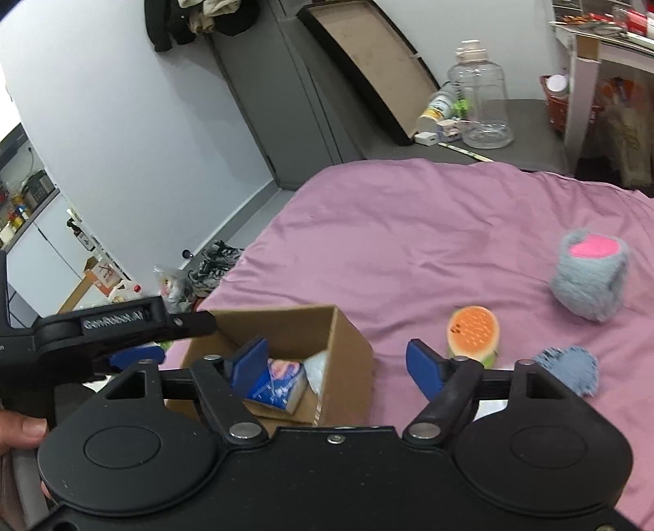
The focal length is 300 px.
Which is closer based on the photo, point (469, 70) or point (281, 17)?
point (469, 70)

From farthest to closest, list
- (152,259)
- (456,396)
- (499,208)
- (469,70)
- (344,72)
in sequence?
(152,259) → (344,72) → (469,70) → (499,208) → (456,396)

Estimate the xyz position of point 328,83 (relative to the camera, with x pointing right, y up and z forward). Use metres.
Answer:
(-0.015, 0.395, 0.564)

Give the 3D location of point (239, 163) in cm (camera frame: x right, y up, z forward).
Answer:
(-49.0, 53.5, 142.9)

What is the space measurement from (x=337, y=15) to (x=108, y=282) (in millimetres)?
1682

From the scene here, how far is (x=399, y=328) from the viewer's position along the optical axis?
0.986ft

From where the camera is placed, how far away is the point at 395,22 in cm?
68.9

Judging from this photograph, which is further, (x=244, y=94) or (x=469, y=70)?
(x=244, y=94)

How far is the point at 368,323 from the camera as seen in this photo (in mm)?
315

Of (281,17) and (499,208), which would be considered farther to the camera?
(281,17)

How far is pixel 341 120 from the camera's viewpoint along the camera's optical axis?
0.59 m

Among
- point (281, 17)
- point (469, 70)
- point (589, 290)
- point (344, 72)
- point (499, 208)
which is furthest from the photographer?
point (281, 17)

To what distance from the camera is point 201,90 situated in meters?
1.14

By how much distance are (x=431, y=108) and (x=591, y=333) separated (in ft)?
2.01

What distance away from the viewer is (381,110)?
607 millimetres

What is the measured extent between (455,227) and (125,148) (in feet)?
4.14

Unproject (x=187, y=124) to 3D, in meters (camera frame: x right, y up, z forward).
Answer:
(-0.675, 0.655, 1.151)

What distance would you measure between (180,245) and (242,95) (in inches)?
30.83

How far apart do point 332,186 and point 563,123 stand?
51.6 cm

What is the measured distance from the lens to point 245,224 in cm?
150.2

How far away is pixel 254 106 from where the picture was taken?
1284 mm

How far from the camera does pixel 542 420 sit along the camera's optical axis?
0.05 m

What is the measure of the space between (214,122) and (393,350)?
4.572 feet
